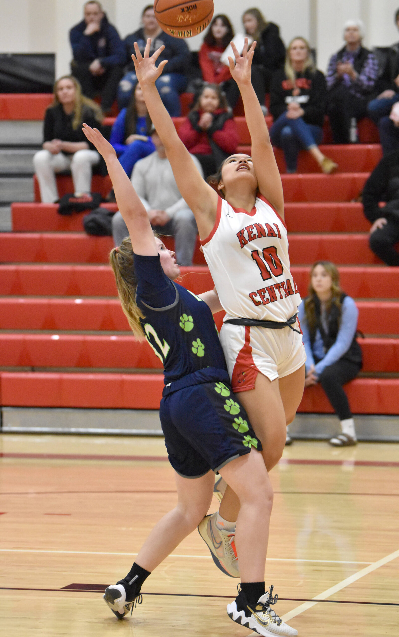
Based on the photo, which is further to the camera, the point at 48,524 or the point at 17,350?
the point at 17,350

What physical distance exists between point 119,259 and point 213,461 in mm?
932

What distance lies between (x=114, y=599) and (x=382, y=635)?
3.16 feet

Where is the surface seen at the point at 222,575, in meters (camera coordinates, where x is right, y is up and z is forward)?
(0.10, -1.08, 6.28)

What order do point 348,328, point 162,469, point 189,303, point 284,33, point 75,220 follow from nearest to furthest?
point 189,303, point 162,469, point 348,328, point 75,220, point 284,33

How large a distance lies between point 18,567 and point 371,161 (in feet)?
35.6

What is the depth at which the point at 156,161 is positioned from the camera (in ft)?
49.1

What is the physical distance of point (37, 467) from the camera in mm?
10500

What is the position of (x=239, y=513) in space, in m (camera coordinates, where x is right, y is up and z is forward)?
(0.13, -0.65, 4.98)

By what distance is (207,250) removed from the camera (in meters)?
5.46

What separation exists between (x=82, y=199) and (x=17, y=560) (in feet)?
31.6

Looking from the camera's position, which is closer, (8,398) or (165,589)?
(165,589)

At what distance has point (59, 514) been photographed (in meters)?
8.13

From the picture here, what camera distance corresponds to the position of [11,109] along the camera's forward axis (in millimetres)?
18453

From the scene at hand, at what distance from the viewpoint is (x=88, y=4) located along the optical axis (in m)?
18.4

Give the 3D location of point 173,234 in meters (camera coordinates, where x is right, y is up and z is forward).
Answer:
(-0.25, 0.79, 14.13)

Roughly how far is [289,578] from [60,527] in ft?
6.12

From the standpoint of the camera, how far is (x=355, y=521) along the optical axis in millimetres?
7754

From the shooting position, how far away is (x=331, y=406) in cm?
1231

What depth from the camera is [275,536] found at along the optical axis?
731 cm

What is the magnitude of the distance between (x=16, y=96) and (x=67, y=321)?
5286mm

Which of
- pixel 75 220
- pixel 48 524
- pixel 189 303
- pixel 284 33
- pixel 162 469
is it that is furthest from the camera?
pixel 284 33

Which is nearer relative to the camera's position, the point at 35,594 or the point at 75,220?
the point at 35,594
